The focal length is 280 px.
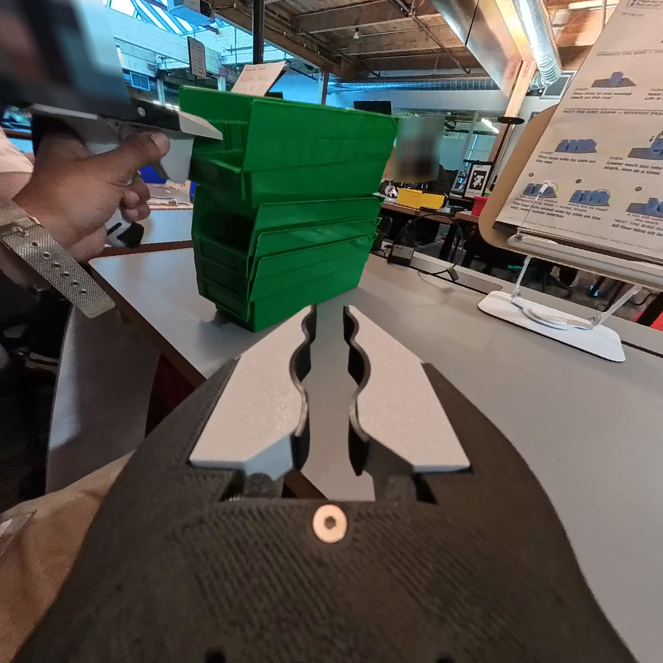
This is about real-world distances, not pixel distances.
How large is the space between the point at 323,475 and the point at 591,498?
0.714 feet

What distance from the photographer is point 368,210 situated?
0.427m

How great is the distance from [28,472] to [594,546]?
4.249 feet

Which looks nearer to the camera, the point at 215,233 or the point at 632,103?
the point at 215,233

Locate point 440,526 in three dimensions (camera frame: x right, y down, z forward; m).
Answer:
(0.019, 0.035, 0.050)

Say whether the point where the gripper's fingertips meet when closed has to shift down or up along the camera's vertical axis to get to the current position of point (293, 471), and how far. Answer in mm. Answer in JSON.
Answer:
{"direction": "down", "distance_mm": 120}

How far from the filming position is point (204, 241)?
0.318 meters

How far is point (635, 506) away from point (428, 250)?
3.211 m

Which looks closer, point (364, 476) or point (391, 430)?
point (391, 430)

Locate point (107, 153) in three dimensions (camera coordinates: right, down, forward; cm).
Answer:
(-17.7, -14.1, 22.0)

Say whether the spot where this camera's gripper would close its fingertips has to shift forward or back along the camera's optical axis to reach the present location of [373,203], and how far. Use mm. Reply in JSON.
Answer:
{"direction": "forward", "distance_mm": 275}

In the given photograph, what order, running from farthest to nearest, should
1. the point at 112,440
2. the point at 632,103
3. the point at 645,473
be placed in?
the point at 112,440 > the point at 632,103 > the point at 645,473

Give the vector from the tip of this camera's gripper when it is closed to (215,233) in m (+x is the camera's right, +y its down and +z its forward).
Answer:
(-0.134, -0.098, 0.168)

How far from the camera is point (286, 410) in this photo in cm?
7.6

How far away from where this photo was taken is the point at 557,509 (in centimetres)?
21.2

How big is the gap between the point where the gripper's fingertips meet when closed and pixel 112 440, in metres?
0.772

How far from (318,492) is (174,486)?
16.5 centimetres

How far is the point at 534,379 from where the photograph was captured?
1.177ft

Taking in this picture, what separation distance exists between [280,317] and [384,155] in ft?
0.859

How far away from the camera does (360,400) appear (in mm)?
80

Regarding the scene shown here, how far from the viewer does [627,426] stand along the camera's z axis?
30.6 cm

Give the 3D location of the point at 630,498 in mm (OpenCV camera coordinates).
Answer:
(247, 138, 230)

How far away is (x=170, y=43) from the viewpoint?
4487 mm

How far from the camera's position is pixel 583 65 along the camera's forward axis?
17.21 inches

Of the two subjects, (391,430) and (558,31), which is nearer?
(391,430)

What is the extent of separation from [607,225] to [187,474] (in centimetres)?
56.7

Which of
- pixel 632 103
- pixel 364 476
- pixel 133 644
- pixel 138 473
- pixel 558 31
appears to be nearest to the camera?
pixel 133 644
